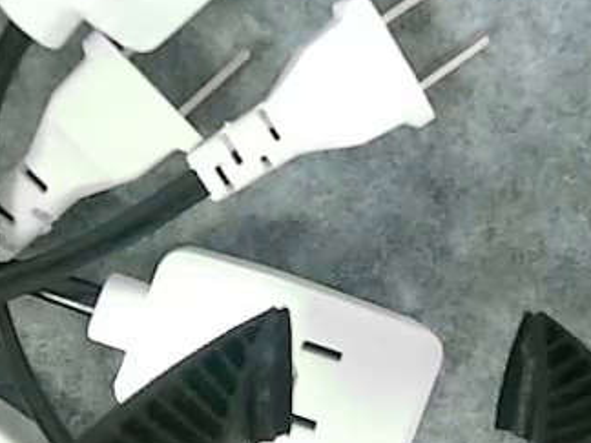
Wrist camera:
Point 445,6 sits 0.14 m from the camera.
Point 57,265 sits 0.13 m from the camera.
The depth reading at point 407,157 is 0.15 m.
